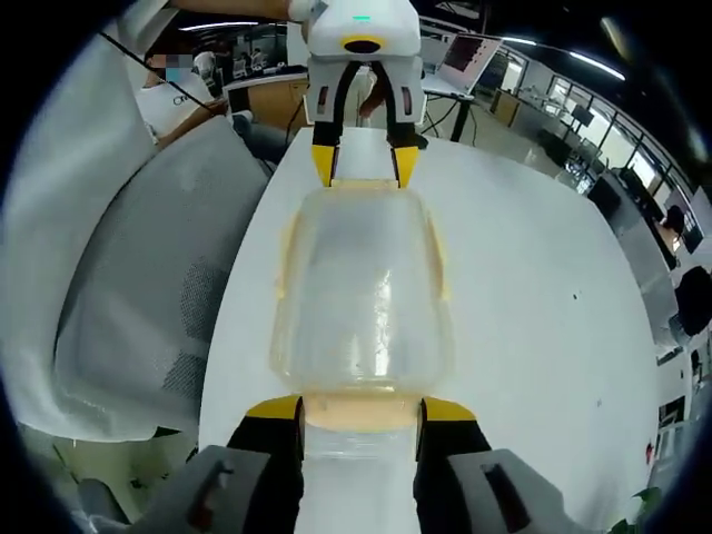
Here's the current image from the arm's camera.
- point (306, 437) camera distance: 19.6 cm
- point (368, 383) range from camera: 17.3 cm
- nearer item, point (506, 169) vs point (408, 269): Point (408, 269)
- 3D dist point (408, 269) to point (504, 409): 21.3 cm
